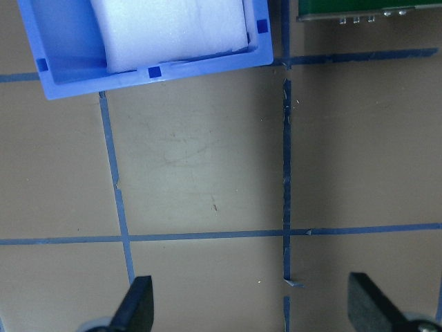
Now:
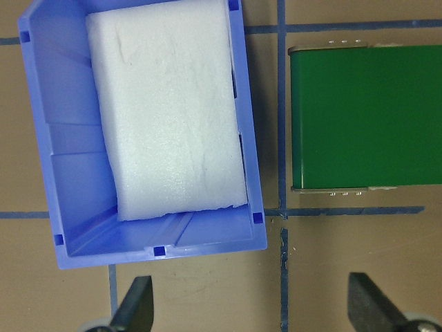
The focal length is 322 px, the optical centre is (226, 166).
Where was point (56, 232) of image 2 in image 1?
[39, 56]
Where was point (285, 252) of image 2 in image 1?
[288, 105]
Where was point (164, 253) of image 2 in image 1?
[160, 74]
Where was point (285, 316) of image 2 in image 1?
[287, 173]
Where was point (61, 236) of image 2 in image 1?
[44, 60]
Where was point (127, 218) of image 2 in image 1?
[117, 68]
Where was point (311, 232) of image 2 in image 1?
[316, 82]
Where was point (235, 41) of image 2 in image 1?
out of view
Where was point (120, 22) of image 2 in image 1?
out of view
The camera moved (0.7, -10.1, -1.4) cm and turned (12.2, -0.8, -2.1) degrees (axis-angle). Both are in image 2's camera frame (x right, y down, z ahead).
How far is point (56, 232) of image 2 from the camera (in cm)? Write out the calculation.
Same point in image 1: (39, 56)
Lens distortion: small
Corrected for the turn = (39, 56) rotated by (-12.2, 0.8, 2.1) degrees = (57, 123)
Shift in y = 123 - 232 = -109 px
Pixels from centre = 123 - 166 = -43 px
Depth = (focal length × move down - pixels from centre × move ahead) / shift = (322 × (-10.1) - (-43) × (-1.4)) / (-109) = (-3252.2 - 60.2) / (-109) = -3312.4 / (-109) = 30.4 cm
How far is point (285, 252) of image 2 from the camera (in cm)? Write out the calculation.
Same point in image 1: (288, 105)
Lens distortion: small
Corrected for the turn = (288, 105) rotated by (-12.2, 0.8, 2.1) degrees = (293, 177)
Shift in y = 177 - 252 = -75 px
Pixels from centre = 177 - 166 = 11 px
Depth = (focal length × move down - pixels from centre × move ahead) / shift = (322 × (-10.1) - 11 × (-1.4)) / (-75) = (-3252.2 - (-15.4)) / (-75) = -3236.8 / (-75) = 43.2 cm
